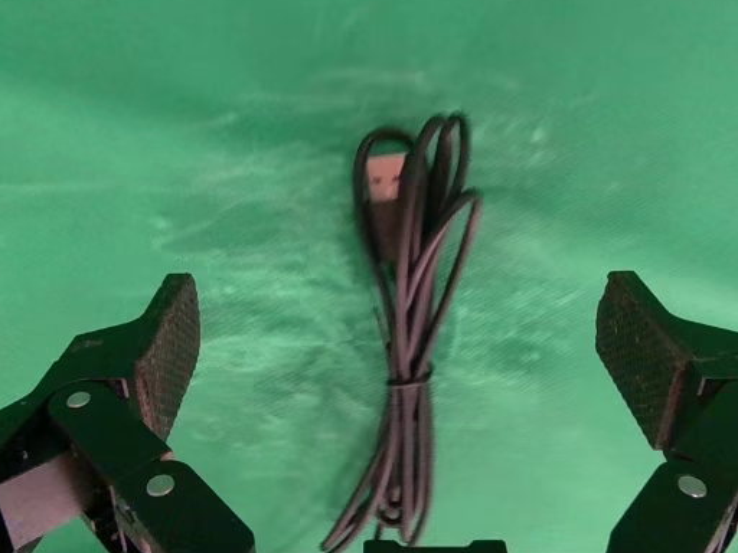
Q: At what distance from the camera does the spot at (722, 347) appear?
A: 11.5 centimetres.
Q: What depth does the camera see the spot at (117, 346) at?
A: 11.3 centimetres.
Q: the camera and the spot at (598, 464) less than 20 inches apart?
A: Yes.
